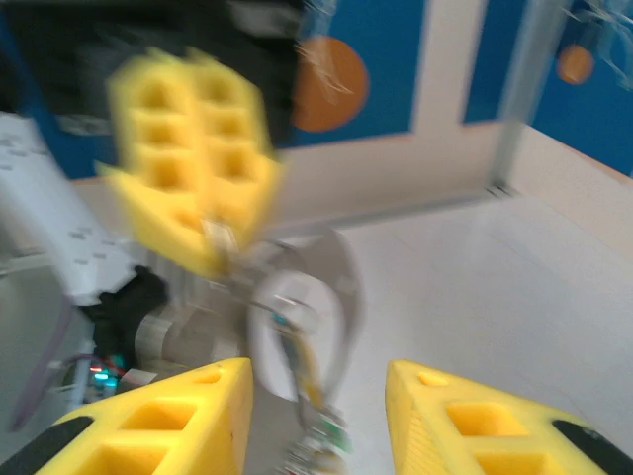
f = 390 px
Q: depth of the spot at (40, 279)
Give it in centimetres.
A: Looks like 64.8 cm.
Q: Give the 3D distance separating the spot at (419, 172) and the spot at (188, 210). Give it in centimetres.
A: About 81.1 cm, straight-line.
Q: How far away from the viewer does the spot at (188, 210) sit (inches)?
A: I'd estimate 4.3 in.
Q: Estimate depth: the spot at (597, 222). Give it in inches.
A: Looks like 27.7 in.
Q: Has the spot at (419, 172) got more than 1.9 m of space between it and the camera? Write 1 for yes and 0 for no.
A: 0
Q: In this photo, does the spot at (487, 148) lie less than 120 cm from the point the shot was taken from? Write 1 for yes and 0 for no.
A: 1
